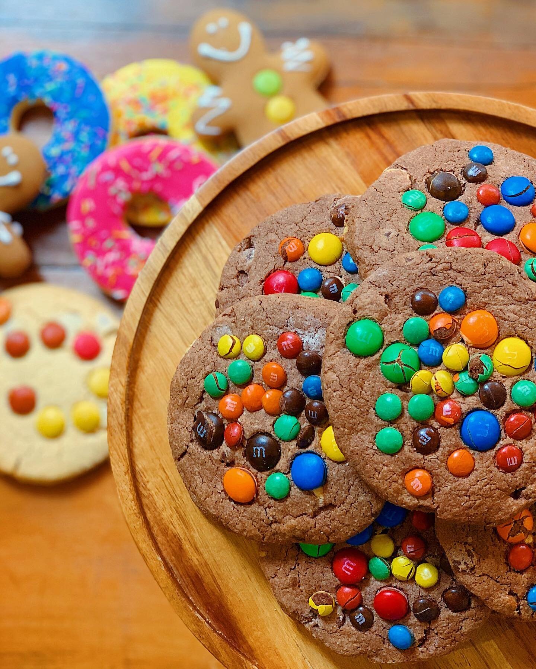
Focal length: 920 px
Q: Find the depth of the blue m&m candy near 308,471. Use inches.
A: 12.1 inches
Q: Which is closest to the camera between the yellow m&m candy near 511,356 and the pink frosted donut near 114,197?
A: the yellow m&m candy
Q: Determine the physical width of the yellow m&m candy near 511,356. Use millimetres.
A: 13 millimetres
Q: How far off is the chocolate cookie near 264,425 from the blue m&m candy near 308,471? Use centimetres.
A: 2.2 centimetres
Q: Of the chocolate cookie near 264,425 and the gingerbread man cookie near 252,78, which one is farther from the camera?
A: the gingerbread man cookie
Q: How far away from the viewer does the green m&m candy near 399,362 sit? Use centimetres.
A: 29.5 centimetres
